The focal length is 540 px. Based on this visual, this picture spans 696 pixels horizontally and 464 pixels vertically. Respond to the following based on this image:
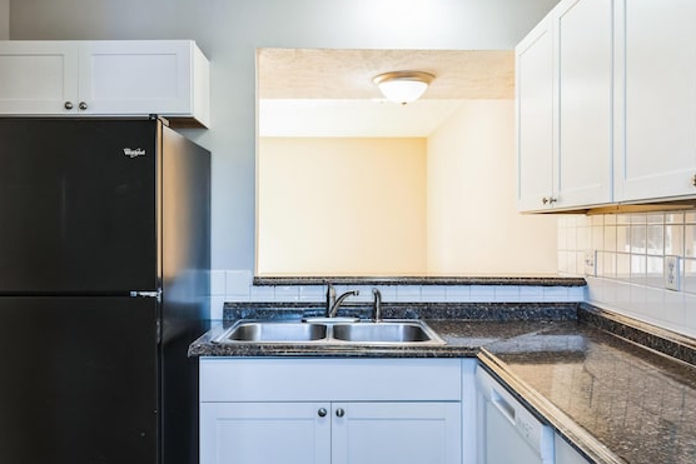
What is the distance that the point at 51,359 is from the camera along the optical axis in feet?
5.56

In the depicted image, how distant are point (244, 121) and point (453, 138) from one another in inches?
124

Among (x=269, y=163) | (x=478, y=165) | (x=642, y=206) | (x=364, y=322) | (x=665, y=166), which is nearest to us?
(x=665, y=166)

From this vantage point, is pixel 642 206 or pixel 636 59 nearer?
pixel 636 59

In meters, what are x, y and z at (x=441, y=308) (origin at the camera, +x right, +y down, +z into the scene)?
(0.41, 0.33, 2.37)

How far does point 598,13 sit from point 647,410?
1073mm

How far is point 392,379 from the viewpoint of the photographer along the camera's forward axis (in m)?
1.81

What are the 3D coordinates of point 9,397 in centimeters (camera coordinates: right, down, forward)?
(-109, 53, 170)

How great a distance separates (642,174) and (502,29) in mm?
1328

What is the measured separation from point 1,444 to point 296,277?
1.21 m

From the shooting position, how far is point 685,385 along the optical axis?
1368mm

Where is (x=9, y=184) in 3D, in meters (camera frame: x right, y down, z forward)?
(-1.09, -0.15, 1.70)

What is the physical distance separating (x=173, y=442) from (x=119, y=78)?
1.39 metres

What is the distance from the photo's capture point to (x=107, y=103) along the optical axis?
6.87ft

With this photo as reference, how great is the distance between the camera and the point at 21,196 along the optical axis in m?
1.71

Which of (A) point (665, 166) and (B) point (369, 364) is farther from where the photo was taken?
(B) point (369, 364)

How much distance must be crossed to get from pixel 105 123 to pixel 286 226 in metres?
4.92

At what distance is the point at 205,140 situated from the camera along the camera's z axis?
7.81ft

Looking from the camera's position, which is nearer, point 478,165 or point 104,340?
point 104,340

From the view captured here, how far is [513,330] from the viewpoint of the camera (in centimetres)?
212

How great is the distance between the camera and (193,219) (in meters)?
2.10

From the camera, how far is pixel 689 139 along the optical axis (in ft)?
3.81

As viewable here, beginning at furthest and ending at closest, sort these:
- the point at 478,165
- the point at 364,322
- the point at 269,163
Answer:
1. the point at 269,163
2. the point at 478,165
3. the point at 364,322
